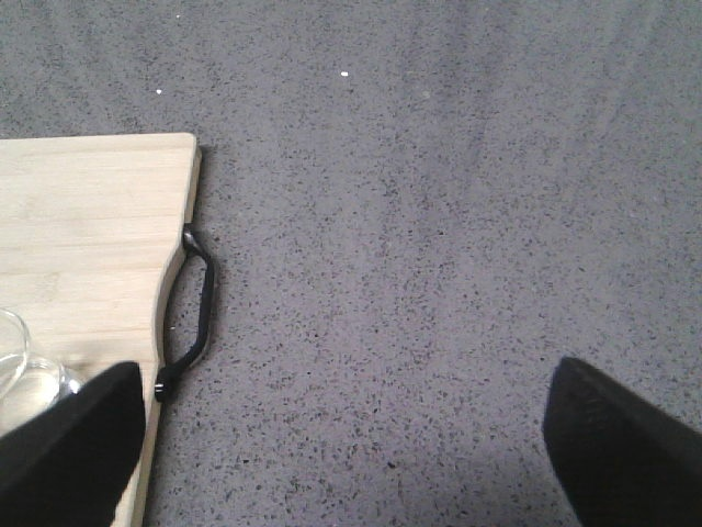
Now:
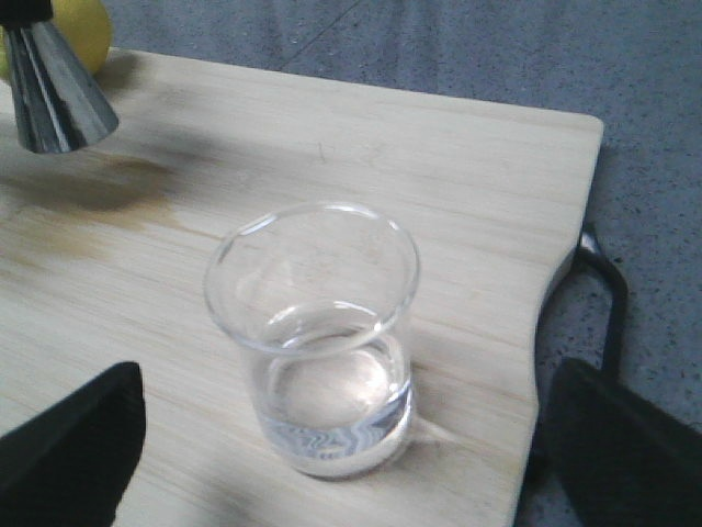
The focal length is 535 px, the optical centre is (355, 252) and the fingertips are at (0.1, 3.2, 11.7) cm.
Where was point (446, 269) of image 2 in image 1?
[96, 291]
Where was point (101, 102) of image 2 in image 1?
out of view
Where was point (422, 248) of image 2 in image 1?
[78, 280]
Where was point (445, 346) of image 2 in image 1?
[101, 345]
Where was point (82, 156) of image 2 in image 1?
out of view
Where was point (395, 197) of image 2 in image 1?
[52, 244]
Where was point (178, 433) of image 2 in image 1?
out of view
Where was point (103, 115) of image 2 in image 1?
out of view
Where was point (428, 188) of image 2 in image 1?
[75, 229]
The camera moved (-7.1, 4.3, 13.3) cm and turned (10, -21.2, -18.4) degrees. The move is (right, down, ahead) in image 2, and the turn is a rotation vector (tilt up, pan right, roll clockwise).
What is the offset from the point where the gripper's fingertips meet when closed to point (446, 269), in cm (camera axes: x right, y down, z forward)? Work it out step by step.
Same point in image 1: (96, 291)
Lens distortion: small
Corrected for the turn = (96, 291) rotated by (-10, 21.2, 18.4) degrees = (294, 330)
Parallax in x = 294 − 446 = -152 px
Pixels from centre = 294 − 355 = -61 px
Depth = (focal length × move right − pixels from centre × move ahead) ÷ parallax = (535 × (-7.1) − (-61) × 13.3) ÷ (-152) = (-3798.5 − (-811.3)) ÷ (-152) = -2987.2 ÷ (-152) = 19.7 cm
Right of the camera = (x − centre x) × depth ÷ focal length = (446 − 355) × 19.7 ÷ 535 = 3.4 cm
Down from the camera = (y − centre y) × depth ÷ focal length = (269 − 252) × 19.7 ÷ 535 = 0.6 cm
From the fingertips = (right, down, depth) − fingertips = (3.4, 0.6, 19.7) − (0.1, 3.2, 11.7) = (3.3, -2.6, 8.0) cm
Is that point where the fingertips would close? no
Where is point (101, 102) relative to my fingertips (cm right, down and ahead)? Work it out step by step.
Same point in image 1: out of view, so can't triangulate
Depth by eye ≈ 22.9 cm
Right of the camera ≈ -10.7 cm
Down from the camera ≈ -6.3 cm
From the fingertips = (right, down, depth) − fingertips = (-10.7, -6.3, 22.9) − (0.1, 3.2, 11.7) = (-10.8, -9.5, 11.2) cm
Is that point where the fingertips would close? no
